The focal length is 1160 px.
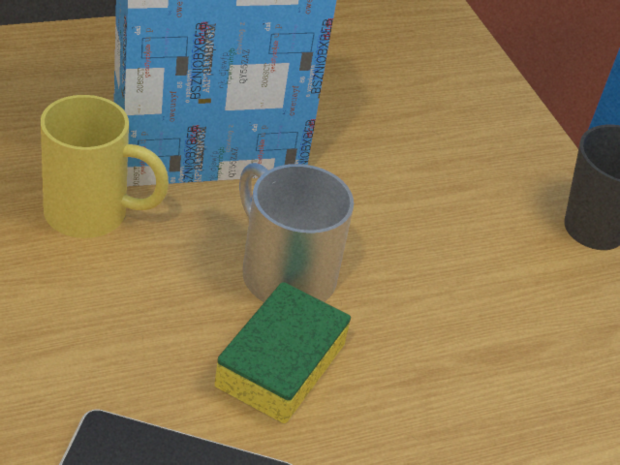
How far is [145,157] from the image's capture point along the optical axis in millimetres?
906

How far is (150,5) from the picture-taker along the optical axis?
0.873 meters

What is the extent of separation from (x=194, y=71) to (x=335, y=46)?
0.975ft

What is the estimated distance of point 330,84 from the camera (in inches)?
44.94

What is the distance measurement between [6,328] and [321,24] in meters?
0.341

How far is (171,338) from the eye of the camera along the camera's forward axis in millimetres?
881

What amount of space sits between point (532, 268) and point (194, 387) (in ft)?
1.050

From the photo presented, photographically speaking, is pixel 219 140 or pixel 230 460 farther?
pixel 219 140

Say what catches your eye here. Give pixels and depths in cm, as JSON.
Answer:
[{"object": "sponge", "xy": [282, 352], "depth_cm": 84.2}]

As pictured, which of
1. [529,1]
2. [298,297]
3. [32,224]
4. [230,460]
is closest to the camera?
[230,460]

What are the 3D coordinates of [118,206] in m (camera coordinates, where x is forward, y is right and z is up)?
(0.944, -0.156, 0.021)

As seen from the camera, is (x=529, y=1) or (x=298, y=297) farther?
(x=529, y=1)

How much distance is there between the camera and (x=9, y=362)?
843 mm

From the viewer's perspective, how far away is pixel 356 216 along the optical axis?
1.008 metres

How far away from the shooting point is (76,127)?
944 mm

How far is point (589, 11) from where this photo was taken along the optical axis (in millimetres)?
2914

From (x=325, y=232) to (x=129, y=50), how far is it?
0.210m

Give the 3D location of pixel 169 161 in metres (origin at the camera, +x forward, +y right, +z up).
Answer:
(0.986, -0.120, 0.061)
